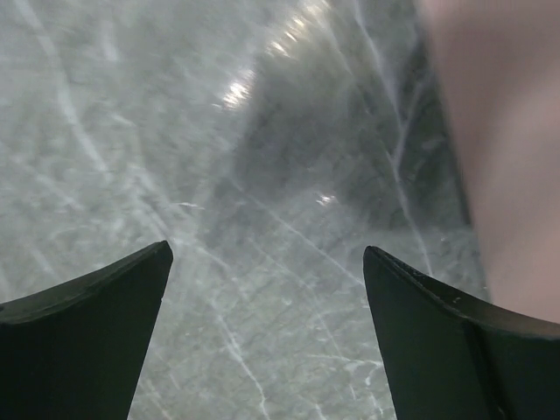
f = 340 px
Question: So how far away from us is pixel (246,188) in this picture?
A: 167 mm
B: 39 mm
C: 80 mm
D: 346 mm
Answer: A

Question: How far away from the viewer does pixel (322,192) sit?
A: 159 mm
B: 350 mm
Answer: A

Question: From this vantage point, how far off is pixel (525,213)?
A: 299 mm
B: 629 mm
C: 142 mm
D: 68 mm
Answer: C

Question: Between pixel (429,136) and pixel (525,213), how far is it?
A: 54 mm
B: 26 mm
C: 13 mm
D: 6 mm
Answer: A

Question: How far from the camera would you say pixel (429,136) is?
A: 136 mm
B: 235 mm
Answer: A

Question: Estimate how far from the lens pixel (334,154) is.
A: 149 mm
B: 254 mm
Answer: A

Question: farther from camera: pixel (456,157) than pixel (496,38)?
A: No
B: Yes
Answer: B

